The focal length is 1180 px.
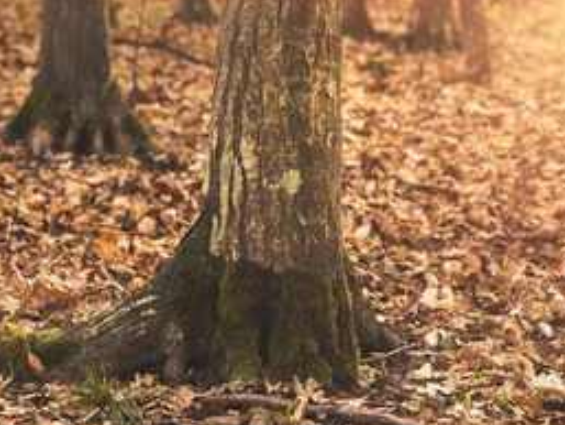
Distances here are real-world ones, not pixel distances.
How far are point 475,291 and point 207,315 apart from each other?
2579 mm

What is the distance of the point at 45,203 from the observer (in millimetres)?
9871

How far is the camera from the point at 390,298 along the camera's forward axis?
8219 mm

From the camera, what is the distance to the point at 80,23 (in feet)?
37.2

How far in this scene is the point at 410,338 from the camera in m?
7.46

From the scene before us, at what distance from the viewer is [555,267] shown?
9.03 meters

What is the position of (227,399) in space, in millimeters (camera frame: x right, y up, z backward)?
(-290, -984, -6141)

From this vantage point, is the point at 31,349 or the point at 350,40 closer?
the point at 31,349

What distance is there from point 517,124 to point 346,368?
7502 mm

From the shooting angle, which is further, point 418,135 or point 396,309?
point 418,135

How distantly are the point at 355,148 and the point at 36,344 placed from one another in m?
5.79

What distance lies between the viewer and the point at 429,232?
966cm

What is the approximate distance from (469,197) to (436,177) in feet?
2.09

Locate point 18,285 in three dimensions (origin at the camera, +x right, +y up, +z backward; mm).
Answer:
(-1811, -497, -8012)

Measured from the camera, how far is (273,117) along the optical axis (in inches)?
250

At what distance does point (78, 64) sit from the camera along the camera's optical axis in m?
11.5

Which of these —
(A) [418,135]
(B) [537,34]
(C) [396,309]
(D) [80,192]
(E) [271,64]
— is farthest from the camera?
(B) [537,34]

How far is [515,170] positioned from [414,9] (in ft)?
21.8

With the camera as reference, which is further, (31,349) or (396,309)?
(396,309)

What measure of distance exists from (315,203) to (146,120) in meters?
6.50

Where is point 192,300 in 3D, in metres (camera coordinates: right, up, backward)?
(-0.51, -0.50, -6.62)

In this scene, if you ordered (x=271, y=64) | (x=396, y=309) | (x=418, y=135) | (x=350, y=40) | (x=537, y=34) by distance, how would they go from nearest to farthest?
(x=271, y=64)
(x=396, y=309)
(x=418, y=135)
(x=350, y=40)
(x=537, y=34)

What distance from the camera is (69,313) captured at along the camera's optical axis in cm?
755
